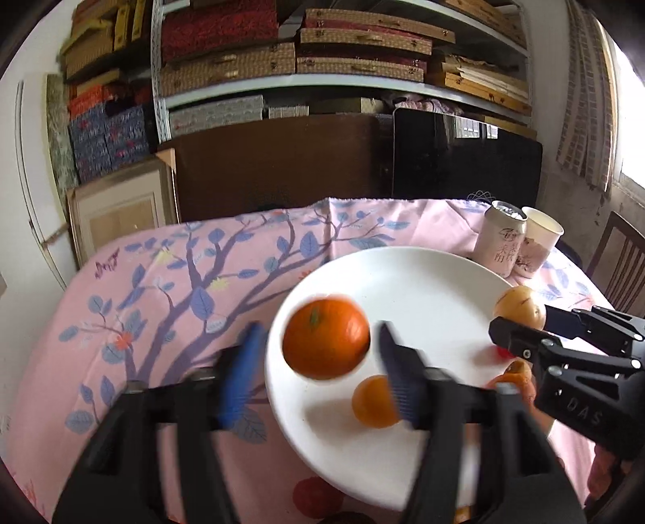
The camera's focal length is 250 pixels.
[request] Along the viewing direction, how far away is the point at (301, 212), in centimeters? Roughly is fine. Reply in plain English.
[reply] The point at (301, 212) has a depth from the camera of 41 centimeters.
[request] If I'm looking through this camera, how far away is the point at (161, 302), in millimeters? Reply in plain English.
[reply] The estimated depth of the point at (161, 302) from the camera is 247 millimeters.
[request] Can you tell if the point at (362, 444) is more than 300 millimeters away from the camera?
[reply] no
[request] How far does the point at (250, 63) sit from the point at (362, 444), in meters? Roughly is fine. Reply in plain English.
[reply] The 3D distance between the point at (362, 444) and the point at (250, 63) comes to 1.05 meters.
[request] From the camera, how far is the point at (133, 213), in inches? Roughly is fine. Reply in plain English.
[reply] From the viewpoint of this photo, the point at (133, 213) is 32 inches away.
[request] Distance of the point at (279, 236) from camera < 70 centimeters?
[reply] yes
